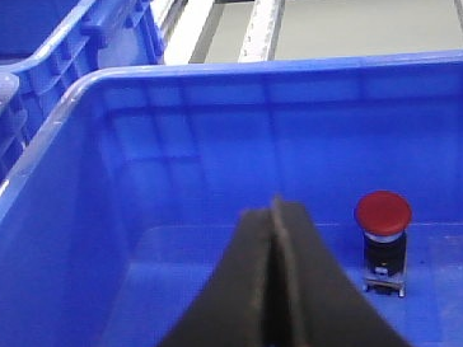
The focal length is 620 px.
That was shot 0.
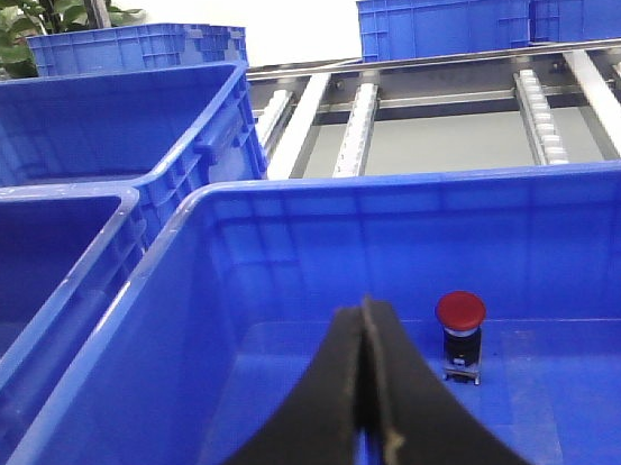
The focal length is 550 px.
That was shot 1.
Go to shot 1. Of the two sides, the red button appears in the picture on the right.
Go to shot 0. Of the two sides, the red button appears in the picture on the right.
